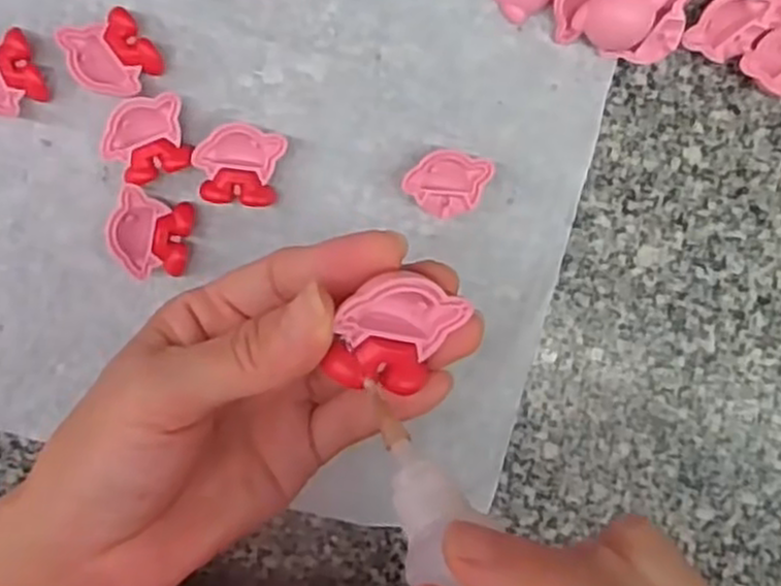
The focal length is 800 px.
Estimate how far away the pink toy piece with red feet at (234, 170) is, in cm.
33.9
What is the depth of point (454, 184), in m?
0.338
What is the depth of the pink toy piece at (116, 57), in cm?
33.4
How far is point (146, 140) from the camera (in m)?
0.328
